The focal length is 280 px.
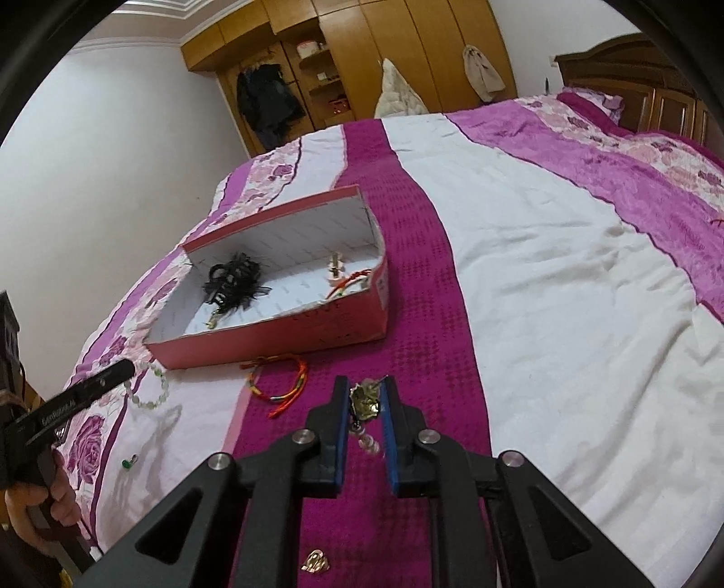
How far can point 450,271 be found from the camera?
9.90 inches

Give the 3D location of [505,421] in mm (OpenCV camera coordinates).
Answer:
(82, 62, 136)

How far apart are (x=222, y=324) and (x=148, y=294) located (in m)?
0.380

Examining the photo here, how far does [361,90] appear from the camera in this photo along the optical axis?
1859 mm

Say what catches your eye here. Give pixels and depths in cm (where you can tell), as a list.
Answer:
- gold earring (365, 398): 11.3 cm
- black feather hair clip (238, 281): 31.9 cm
- multicolour woven bracelet (281, 385)
- small green bead (127, 463)
- gold charm (317, 562)
- pale bead bracelet (152, 389)

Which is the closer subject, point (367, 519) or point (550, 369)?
point (367, 519)

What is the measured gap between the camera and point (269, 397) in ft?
0.643

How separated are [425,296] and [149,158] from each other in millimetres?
2370

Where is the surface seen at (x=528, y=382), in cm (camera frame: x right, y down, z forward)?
(10.4, 4.3, 14.8)

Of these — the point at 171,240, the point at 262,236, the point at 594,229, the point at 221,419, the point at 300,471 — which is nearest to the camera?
the point at 300,471

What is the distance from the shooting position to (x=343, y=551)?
0.352ft

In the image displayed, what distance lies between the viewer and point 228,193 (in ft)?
3.458

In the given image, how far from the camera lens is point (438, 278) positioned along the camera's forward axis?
0.253 meters

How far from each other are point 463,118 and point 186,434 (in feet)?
4.228

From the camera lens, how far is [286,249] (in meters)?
0.347

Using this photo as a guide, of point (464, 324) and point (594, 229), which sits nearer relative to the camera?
point (464, 324)

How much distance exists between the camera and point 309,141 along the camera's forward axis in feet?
3.479

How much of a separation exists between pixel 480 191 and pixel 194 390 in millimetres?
470
